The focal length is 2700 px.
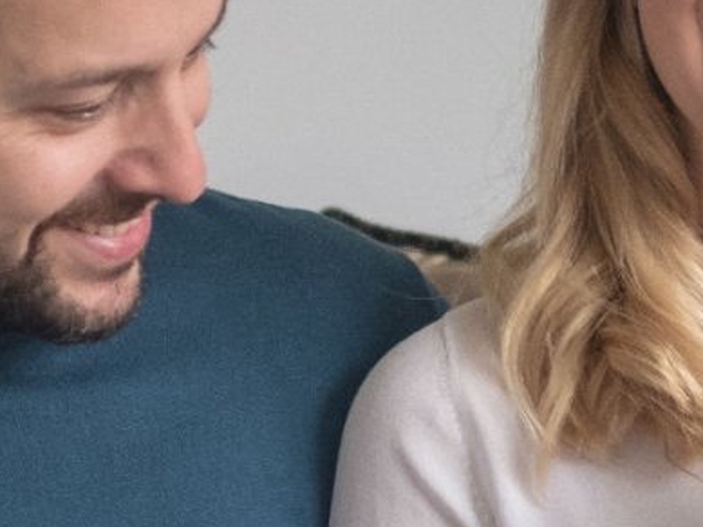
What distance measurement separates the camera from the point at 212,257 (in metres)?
2.25

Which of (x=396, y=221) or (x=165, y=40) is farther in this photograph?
(x=396, y=221)

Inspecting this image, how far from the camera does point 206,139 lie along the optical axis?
3207 mm

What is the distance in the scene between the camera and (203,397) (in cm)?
216

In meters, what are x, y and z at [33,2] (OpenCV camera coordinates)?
(-0.23, -0.19, 1.95)

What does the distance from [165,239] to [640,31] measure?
0.43 metres

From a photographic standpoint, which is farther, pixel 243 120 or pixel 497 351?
pixel 243 120

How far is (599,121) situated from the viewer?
2.21 metres

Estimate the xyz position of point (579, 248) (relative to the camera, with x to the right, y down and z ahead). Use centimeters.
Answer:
(19, -1, 221)

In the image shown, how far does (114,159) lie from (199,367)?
0.75ft

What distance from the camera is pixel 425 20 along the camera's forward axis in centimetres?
319

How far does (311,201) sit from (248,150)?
0.32ft

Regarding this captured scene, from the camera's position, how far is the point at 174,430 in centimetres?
214

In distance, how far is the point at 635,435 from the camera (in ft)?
7.03

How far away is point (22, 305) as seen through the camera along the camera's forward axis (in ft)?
6.69

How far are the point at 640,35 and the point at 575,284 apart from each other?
21 centimetres

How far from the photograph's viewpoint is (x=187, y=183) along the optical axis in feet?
6.60

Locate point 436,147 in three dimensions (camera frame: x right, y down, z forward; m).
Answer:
(0.10, -0.14, 3.21)

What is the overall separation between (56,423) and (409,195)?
3.88 feet

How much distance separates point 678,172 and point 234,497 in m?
0.45
